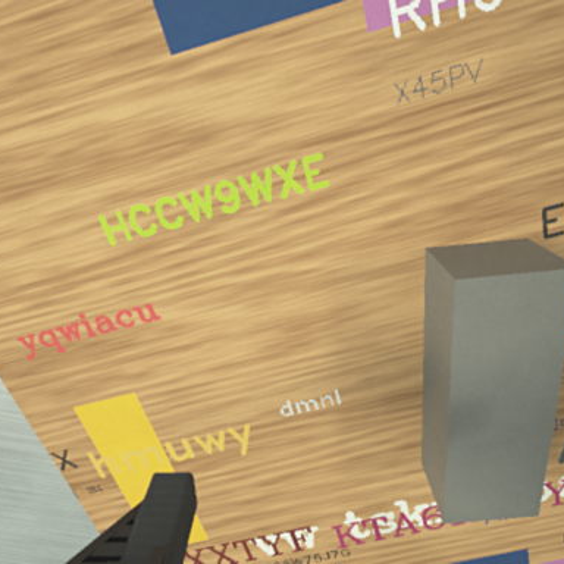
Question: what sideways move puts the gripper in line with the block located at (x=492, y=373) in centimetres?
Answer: 2 to the right

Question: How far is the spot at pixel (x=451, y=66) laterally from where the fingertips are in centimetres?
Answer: 1 to the right

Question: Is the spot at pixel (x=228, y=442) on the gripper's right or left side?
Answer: left

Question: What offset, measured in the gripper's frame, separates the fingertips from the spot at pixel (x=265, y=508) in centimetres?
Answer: 4 to the left, 8 down, 6 forward

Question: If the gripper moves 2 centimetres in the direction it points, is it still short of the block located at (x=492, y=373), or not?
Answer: Yes.

